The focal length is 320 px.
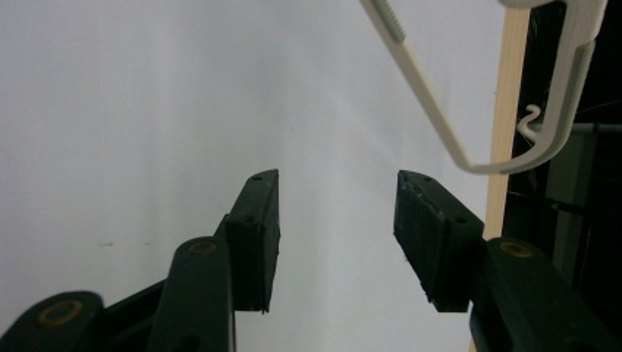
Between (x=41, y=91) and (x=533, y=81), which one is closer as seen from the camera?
(x=41, y=91)

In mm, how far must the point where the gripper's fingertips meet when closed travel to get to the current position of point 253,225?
47

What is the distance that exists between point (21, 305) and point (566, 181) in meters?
1.77

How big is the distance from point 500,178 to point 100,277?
465mm

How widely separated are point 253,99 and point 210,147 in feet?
0.14

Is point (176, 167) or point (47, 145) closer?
point (47, 145)

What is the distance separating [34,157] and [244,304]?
0.468 feet

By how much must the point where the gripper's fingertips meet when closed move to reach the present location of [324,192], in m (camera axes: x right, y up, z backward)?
(0.002, -0.007, -0.132)

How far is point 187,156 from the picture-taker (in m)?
0.19

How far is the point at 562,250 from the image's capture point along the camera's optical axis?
4.053ft

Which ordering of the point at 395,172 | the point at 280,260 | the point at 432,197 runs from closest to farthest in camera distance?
the point at 432,197, the point at 280,260, the point at 395,172

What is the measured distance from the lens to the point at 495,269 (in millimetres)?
62

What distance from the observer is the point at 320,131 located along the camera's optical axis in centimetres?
23.6

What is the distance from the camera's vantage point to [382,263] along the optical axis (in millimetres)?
290

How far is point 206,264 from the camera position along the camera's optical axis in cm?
6.2

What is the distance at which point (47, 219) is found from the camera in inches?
6.11

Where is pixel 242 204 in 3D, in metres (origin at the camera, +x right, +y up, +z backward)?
(-0.017, -0.007, -0.079)

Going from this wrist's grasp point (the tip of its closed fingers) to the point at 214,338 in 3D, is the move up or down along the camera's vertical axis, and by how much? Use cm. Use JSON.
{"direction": "down", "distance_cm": 1.7}

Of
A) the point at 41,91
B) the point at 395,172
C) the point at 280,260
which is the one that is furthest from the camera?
the point at 395,172

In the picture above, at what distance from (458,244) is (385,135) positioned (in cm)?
20.9

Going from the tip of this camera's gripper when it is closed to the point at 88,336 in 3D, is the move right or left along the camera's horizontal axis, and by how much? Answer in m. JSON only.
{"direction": "left", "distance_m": 0.043}

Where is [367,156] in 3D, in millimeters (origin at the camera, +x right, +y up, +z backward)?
(47, 16, -264)

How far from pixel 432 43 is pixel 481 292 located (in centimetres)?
27.7

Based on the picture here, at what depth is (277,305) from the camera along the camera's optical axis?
0.23m

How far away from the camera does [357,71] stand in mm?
247

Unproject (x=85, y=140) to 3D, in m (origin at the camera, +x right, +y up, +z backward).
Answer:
(-0.113, 0.018, -0.160)

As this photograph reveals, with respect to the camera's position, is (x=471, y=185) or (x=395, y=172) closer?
(x=395, y=172)
